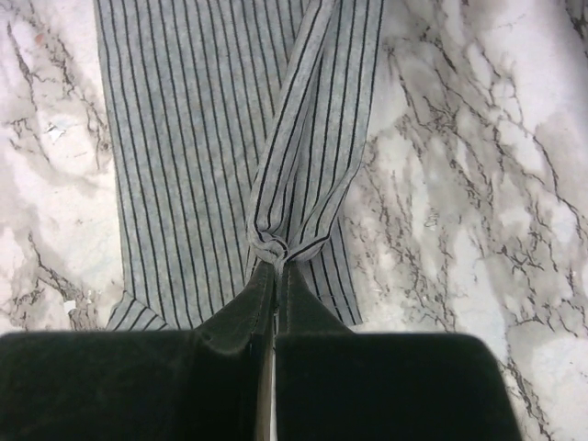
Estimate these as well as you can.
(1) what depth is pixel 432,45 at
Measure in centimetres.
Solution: 19.0 cm
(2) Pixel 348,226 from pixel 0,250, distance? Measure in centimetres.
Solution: 19.0 cm
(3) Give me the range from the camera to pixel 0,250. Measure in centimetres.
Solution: 19.4 cm
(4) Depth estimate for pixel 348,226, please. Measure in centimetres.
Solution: 19.4 cm
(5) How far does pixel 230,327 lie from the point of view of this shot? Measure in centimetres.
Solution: 8.1 cm
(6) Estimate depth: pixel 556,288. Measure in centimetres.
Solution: 19.5 cm
